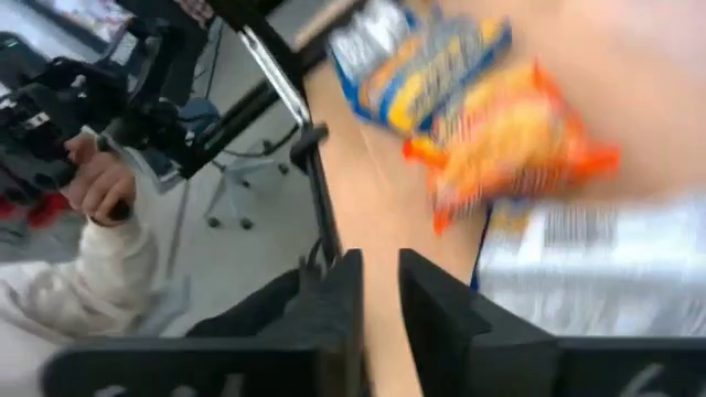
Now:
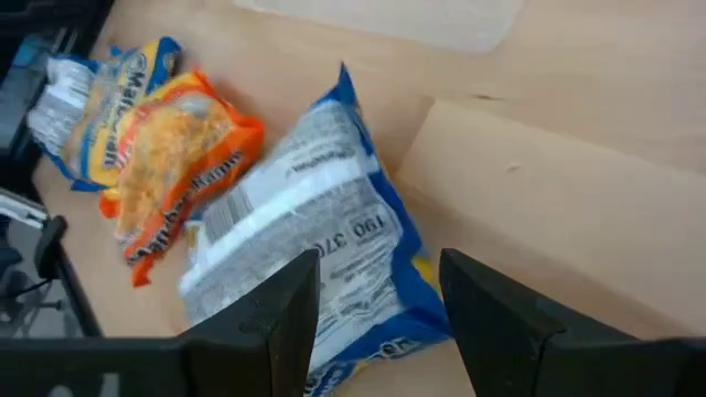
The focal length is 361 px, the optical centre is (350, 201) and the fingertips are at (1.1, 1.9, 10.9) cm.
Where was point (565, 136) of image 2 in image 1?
out of view
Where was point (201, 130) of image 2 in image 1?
[552, 140]
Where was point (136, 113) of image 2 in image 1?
[492, 97]
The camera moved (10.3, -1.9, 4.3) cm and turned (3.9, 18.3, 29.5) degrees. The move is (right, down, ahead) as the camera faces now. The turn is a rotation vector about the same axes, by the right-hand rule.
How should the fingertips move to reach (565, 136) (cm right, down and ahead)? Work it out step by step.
Match in image 1: out of view, so can't triangulate
Depth ≈ 12.8 cm
Right of the camera = (x - centre x) * depth / focal length = (565 - 350) * 12.8 / 361 = 7.6 cm
Down from the camera = (y - centre y) * depth / focal length = (136 - 201) * 12.8 / 361 = -2.3 cm
From the fingertips = (right, down, depth) - fingertips = (7.6, -2.3, 12.8) - (1.1, 1.9, 10.9) = (6.5, -4.2, 1.9) cm
Is that point where the fingertips would close? no
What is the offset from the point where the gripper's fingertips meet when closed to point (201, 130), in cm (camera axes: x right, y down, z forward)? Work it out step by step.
Match in image 1: (552, 140)
Lens distortion: small
Corrected for the turn = (552, 140) rotated by (-3.9, -18.3, -29.5) degrees = (380, 115)
Shift in x = 380 - 201 = 179 px
Pixels from centre = 380 - 350 = 30 px
Depth = (focal length * move right - pixels from centre * move ahead) / shift = (361 * 10.3 - 30 * 4.3) / 179 = (3718.3 - 129) / 179 = 3589.3 / 179 = 20.1 cm
Right of the camera = (x - centre x) * depth / focal length = (201 - 350) * 20.1 / 361 = -8.3 cm
Down from the camera = (y - centre y) * depth / focal length = (130 - 201) * 20.1 / 361 = -4.0 cm
From the fingertips = (right, down, depth) - fingertips = (-8.3, -4.0, 20.1) - (1.1, 1.9, 10.9) = (-9.4, -5.9, 9.2) cm
Is that point where the fingertips would close? no
